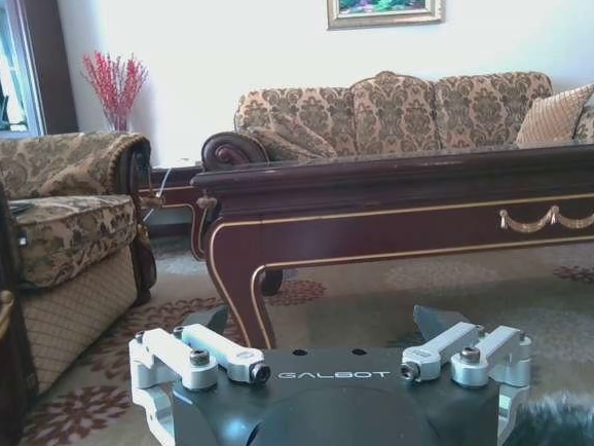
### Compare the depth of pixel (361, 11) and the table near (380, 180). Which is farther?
pixel (361, 11)

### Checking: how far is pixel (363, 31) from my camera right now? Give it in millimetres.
2808 millimetres

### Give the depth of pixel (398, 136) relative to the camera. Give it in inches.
101.9 inches

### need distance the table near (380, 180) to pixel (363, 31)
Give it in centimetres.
238.0 centimetres

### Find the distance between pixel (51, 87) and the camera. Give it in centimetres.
256.5 centimetres

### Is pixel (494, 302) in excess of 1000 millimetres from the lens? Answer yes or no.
yes

